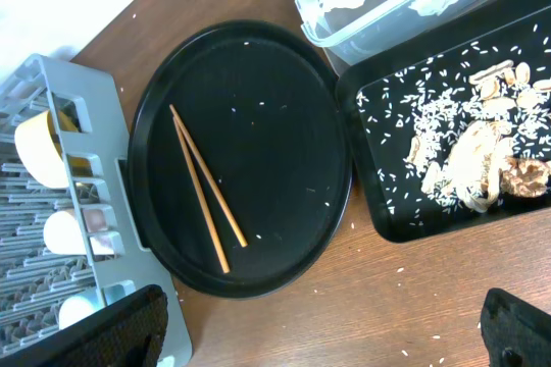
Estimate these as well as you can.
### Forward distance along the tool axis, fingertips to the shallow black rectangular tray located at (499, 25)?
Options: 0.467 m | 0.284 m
0.284 m

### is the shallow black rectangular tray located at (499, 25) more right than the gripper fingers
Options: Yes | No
Yes

